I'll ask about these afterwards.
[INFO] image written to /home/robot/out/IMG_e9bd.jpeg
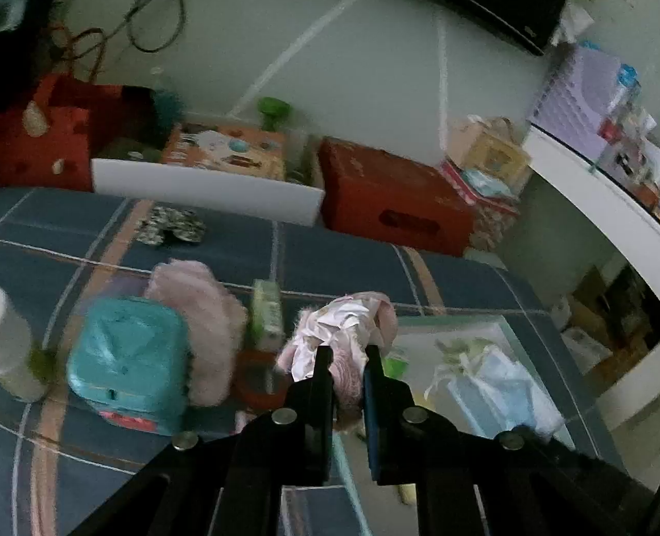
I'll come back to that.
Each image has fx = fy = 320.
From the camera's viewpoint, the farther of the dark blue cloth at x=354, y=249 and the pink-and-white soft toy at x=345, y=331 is the dark blue cloth.
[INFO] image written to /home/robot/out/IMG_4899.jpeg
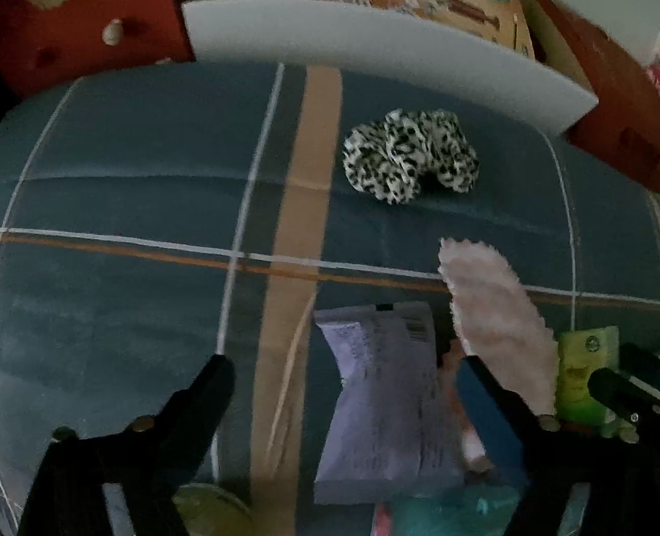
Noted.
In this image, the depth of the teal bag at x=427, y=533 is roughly 3.3 inches.
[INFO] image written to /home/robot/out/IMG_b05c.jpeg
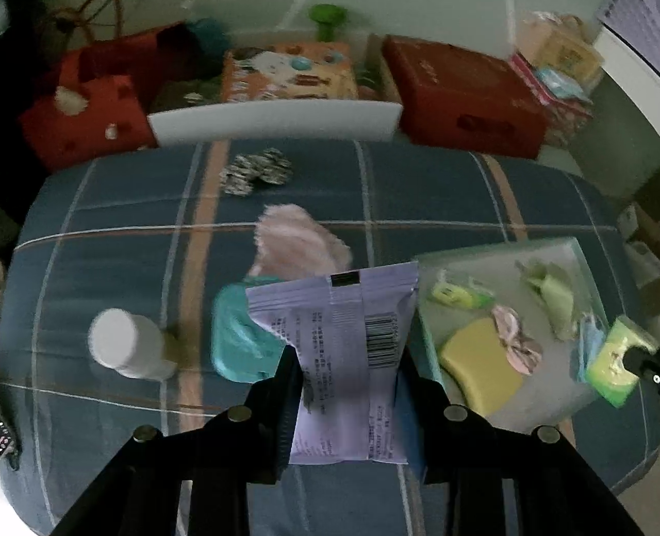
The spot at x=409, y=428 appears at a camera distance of 3.2 inches.
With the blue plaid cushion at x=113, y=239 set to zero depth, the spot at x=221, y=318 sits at -4.0 inches.
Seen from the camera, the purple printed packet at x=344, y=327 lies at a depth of 4.2 inches.
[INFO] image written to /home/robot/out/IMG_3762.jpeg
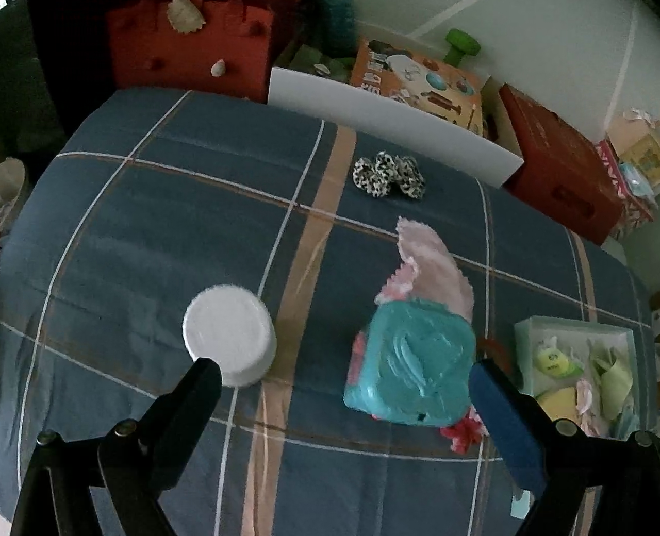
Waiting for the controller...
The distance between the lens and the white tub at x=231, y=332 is 6.4 inches.
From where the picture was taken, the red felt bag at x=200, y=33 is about 13.2 inches away.
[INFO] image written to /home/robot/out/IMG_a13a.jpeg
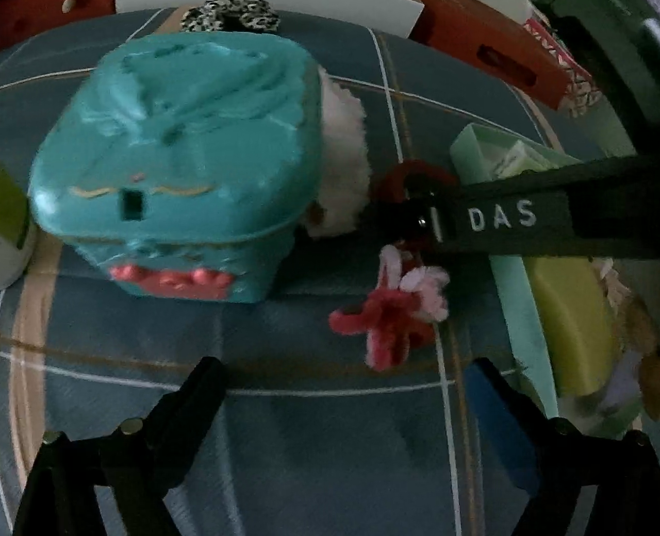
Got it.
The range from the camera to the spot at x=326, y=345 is 5.3 inches.
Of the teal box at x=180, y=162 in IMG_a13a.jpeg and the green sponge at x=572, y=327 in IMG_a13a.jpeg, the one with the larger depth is the green sponge.
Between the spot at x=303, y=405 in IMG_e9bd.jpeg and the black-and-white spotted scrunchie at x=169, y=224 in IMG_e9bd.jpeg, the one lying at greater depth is the black-and-white spotted scrunchie at x=169, y=224 in IMG_e9bd.jpeg.
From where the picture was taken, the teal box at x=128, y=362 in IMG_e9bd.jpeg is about 6.4 inches away.
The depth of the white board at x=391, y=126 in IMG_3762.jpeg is 16.5 inches.
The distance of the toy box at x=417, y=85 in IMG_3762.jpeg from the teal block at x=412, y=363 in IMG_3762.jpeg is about 17.9 inches.
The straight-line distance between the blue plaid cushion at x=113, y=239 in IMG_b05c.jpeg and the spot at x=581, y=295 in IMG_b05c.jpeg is 26.3 inches.
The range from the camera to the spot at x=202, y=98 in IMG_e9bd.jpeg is 25.0 inches.
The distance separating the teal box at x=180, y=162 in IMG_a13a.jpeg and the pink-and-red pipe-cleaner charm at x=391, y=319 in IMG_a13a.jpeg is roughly 3.8 inches.
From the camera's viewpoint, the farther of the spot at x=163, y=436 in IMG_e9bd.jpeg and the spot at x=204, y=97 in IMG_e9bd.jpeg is the spot at x=204, y=97 in IMG_e9bd.jpeg.
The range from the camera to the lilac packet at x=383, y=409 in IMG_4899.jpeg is 4.7 inches.
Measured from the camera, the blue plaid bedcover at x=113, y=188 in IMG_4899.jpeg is 6.4 inches away.
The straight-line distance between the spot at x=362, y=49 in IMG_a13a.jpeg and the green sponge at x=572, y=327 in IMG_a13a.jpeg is 11.3 inches.
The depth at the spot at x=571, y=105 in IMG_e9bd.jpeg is 22.8 inches.
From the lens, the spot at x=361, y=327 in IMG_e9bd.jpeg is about 5.0 inches away.
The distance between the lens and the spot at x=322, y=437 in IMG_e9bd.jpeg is 2.8 inches.
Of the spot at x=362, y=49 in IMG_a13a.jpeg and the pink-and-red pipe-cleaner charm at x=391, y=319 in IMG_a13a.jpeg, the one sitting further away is the spot at x=362, y=49 in IMG_a13a.jpeg.
